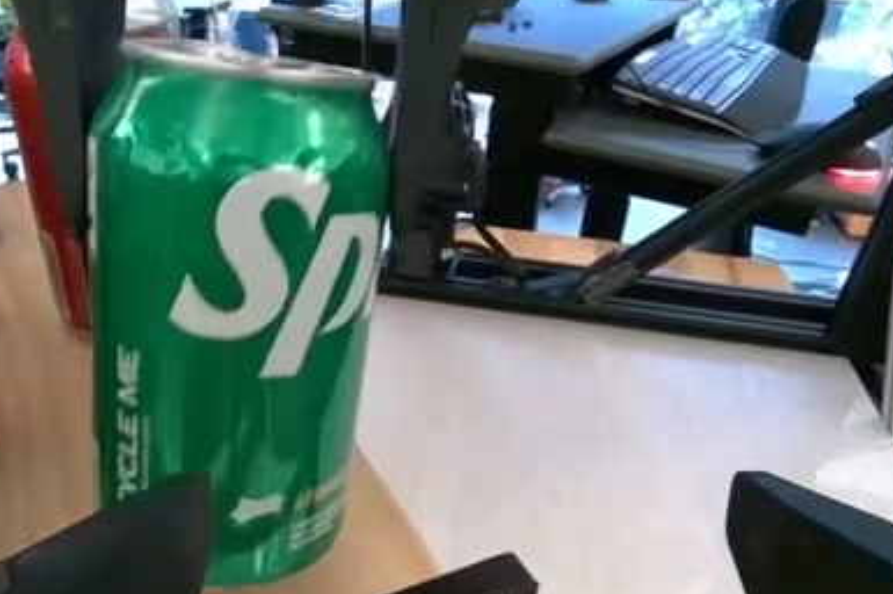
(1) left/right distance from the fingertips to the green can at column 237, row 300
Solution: Left: 3.9 cm.
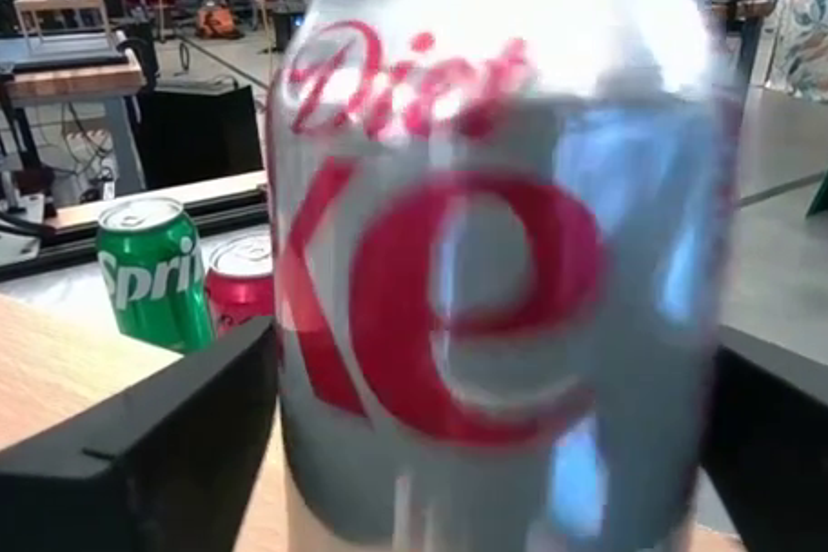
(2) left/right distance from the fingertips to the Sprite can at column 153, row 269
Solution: Left: 18.6 cm.
